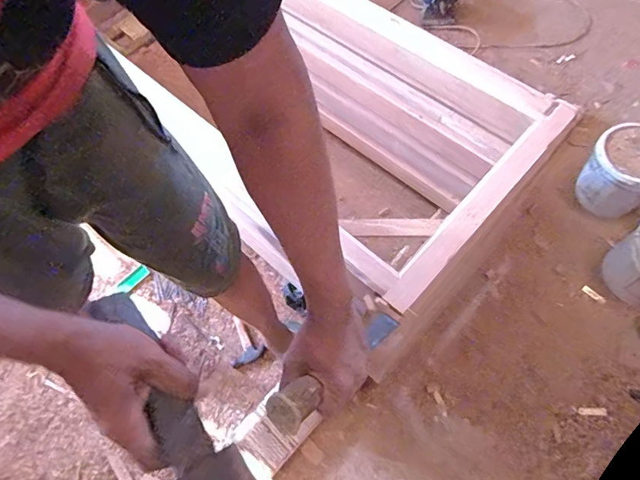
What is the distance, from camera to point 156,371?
355 millimetres

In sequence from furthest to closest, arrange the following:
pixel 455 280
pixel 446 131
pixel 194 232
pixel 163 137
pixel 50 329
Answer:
pixel 455 280, pixel 446 131, pixel 194 232, pixel 163 137, pixel 50 329

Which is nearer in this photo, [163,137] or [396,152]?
[163,137]

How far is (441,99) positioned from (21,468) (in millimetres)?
1323

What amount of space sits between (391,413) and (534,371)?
385 mm

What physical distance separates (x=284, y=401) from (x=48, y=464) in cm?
101.2

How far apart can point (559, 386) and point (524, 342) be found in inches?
5.03

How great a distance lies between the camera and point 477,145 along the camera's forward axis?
895mm

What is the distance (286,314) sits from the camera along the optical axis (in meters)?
1.180

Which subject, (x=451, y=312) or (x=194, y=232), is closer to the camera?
(x=194, y=232)

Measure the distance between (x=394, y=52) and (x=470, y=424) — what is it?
34.73 inches

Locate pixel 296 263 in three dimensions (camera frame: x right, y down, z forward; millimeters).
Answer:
(-22, 23, 416)

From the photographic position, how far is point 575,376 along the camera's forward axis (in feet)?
3.422

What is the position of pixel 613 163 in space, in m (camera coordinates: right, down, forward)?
(0.787, -0.204, 1.104)

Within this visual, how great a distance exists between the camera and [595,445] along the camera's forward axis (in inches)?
37.92

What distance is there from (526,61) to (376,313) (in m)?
1.455

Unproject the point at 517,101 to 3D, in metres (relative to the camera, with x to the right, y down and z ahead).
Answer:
(0.362, -0.254, 0.767)

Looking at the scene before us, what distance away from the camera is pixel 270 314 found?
0.966m

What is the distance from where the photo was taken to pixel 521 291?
3.817 feet

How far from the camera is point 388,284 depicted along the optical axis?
63.0 cm

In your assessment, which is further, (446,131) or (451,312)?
(451,312)

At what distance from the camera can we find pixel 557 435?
996mm

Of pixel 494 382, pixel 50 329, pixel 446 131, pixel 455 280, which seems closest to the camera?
pixel 50 329
